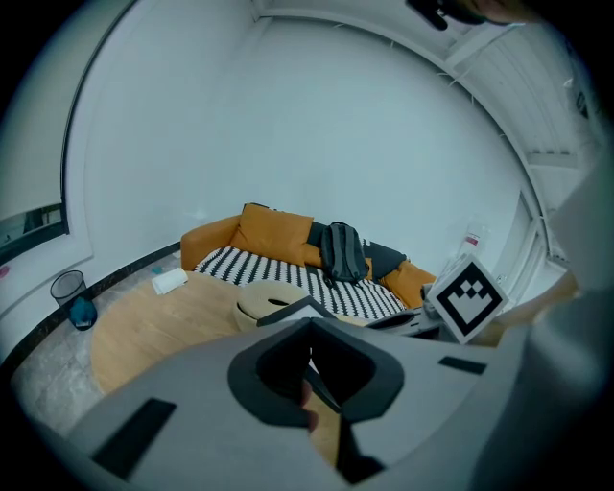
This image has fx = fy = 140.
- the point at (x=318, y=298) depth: 72.1 cm
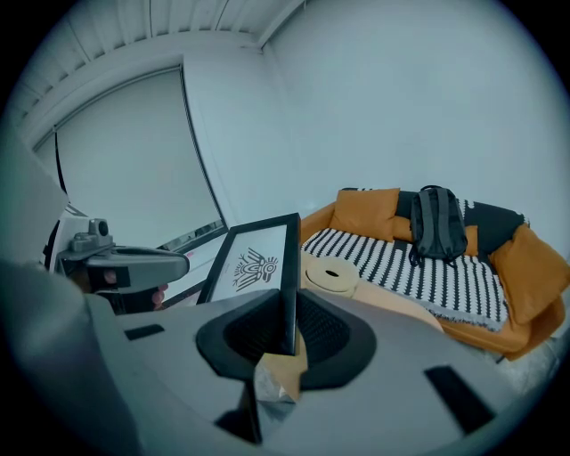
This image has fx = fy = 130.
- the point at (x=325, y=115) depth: 102.7 cm
